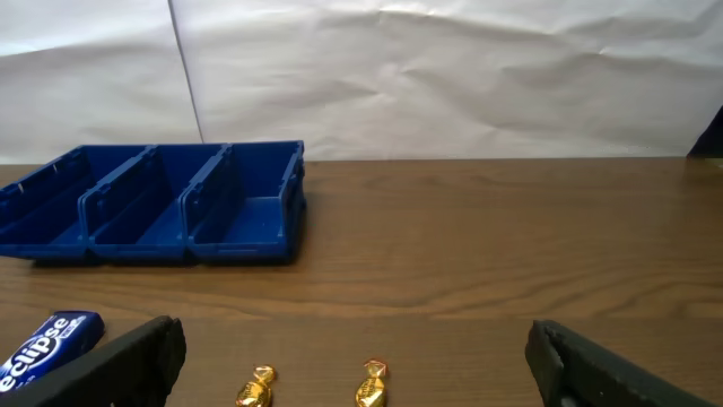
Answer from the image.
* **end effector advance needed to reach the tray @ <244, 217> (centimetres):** 33.1
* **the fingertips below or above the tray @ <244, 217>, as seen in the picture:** below
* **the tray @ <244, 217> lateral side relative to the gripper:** left
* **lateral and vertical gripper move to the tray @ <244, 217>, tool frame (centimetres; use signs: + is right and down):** [-15.2, 16.1]
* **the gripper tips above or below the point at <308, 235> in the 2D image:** below
